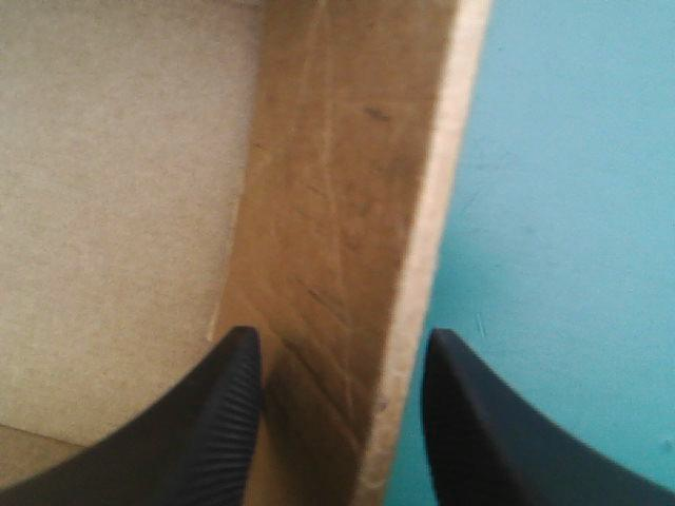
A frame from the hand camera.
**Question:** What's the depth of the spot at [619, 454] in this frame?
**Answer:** 7.1 in or so.

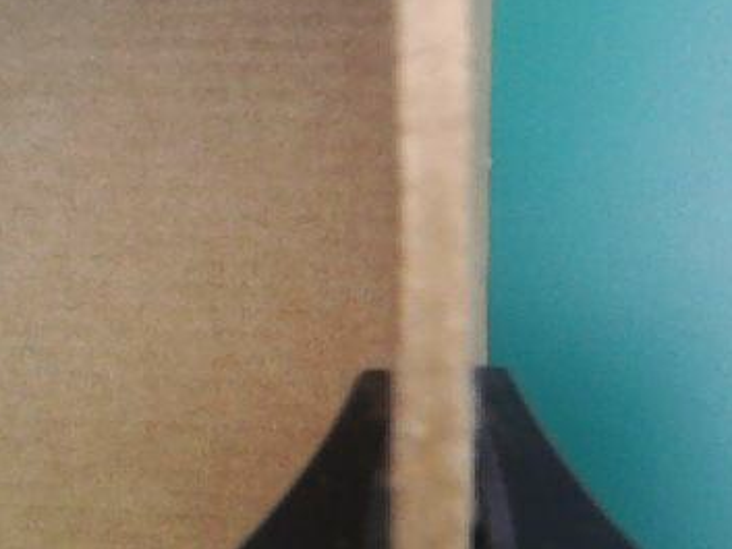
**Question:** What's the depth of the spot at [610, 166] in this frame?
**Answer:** 13.0 in or so.

